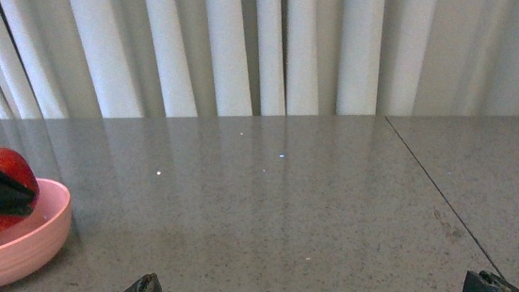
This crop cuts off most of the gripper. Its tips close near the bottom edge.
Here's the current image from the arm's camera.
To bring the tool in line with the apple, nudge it left.
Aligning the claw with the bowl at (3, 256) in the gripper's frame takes 205 millimetres to the left and 104 millimetres down.
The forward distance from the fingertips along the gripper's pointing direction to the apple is 194 millimetres.
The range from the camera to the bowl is 273 millimetres.
